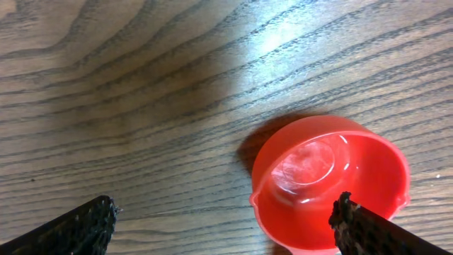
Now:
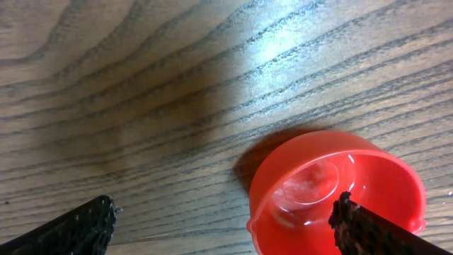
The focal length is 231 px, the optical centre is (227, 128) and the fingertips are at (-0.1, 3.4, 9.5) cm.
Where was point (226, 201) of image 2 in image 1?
[231, 181]
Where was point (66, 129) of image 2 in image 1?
[85, 113]
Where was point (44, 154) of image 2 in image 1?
[65, 136]
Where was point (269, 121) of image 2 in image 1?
[270, 107]
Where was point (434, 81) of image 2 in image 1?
[425, 71]
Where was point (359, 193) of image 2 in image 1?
[352, 173]
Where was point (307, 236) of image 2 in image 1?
[304, 213]
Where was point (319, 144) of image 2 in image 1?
[316, 126]
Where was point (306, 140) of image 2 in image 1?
[304, 124]
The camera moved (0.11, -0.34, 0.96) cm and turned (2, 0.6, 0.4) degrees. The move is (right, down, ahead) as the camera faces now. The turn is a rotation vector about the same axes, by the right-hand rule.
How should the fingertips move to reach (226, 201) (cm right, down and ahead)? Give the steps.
Same point in image 1: (231, 181)
Lens distortion: small
Corrected for the turn = (231, 181) rotated by (-2, -0.6, -0.4) degrees = (229, 190)
Shift in y = 190 − 201 = -11 px
Pixels from centre = 190 − 128 = 62 px
Depth = (focal length × move down − pixels from centre × move ahead) ÷ shift = (231 × (-0.34) − 62 × 0.96) ÷ (-11) = (-78.54 − 59.52) ÷ (-11) = -138.06 ÷ (-11) = 12.6 cm
Right of the camera = (x − centre x) × depth ÷ focal length = (226 − 227) × 12.6 ÷ 231 = -0.1 cm
Down from the camera = (y − centre y) × depth ÷ focal length = (201 − 128) × 12.6 ÷ 231 = 4.0 cm
From the fingertips = (right, down, depth) − fingertips = (-0.1, 4.0, 12.6) − (-0.1, 3.4, 9.5) = (0.0, 0.6, 3.1) cm
Would closing now pinch that exact spot? no
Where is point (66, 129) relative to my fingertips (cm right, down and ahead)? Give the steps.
Same point in image 1: (85, 113)
Lens distortion: small
Corrected for the turn = (85, 113) rotated by (-2, -0.6, -0.4) degrees = (82, 122)
Shift in x = 82 − 66 = 16 px
Pixels from centre = 82 − 227 = -145 px
Depth = (focal length × move right − pixels from centre × move ahead) ÷ shift = (231 × 0.11 − (-145) × 0.96) ÷ 16 = (25.41 − (-139.2)) ÷ 16 = 164.61 ÷ 16 = 10.3 cm
Right of the camera = (x − centre x) × depth ÷ focal length = (66 − 227) × 10.3 ÷ 231 = -7.2 cm
Down from the camera = (y − centre y) × depth ÷ focal length = (129 − 128) × 10.3 ÷ 231 = 0.0 cm
From the fingertips = (right, down, depth) − fingertips = (-7.2, 0.0, 10.3) − (-0.1, 3.4, 9.5) = (-7.1, -3.4, 0.8) cm
Would closing now pinch that exact spot? no
